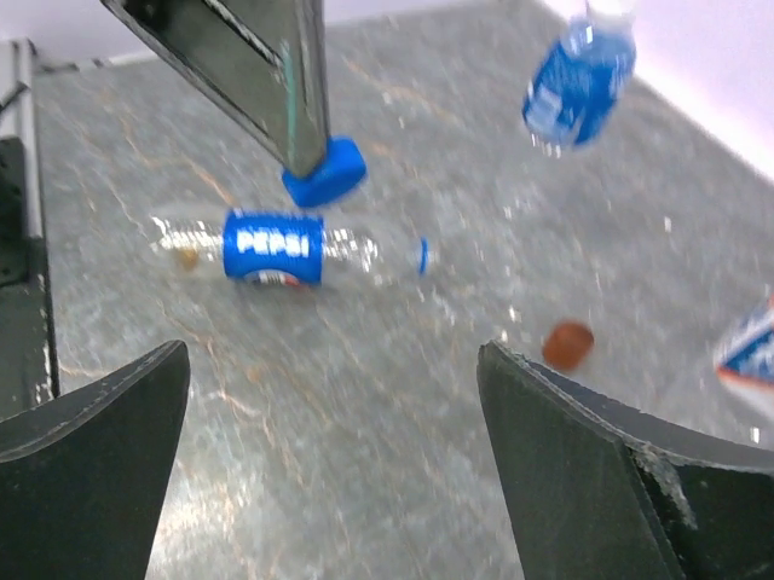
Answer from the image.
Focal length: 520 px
### How far sideways must you move the gripper to be aligned with the blue cap at column 313, row 190 (cm)?
left by 0.7

### In a straight line, how far is the bottle at column 584, row 71 from the fingertips (cm)? Just the number.
32.6

### how far ahead of the gripper tips is the blue cap at column 313, row 190 along its axis
[cm] Just the number.
6.1

